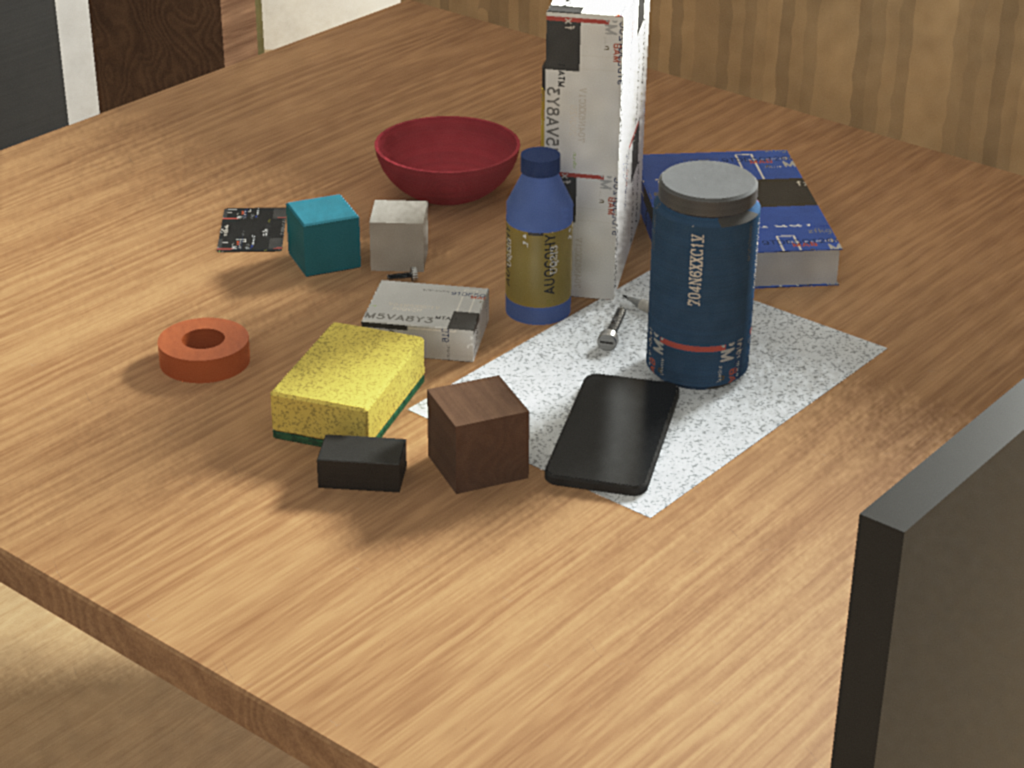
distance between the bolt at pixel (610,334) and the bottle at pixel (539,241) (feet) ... 0.3
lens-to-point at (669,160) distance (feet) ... 5.6
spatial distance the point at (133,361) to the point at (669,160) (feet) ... 1.7
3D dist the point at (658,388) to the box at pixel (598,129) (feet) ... 0.7
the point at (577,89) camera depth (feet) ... 4.8
